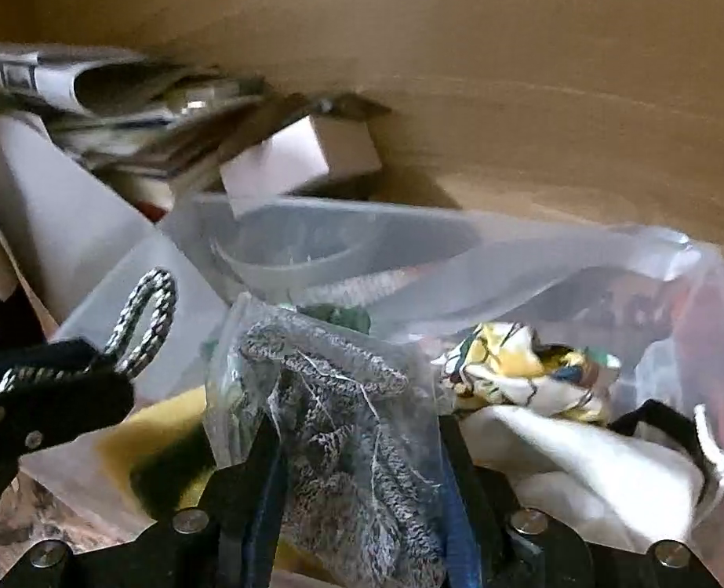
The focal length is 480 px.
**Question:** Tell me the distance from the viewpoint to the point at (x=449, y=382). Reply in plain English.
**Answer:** It's 125 mm away.

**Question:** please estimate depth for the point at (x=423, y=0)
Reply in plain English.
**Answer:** Its depth is about 238 mm.

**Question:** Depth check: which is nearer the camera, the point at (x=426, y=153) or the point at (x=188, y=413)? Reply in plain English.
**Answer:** Should be the point at (x=188, y=413).

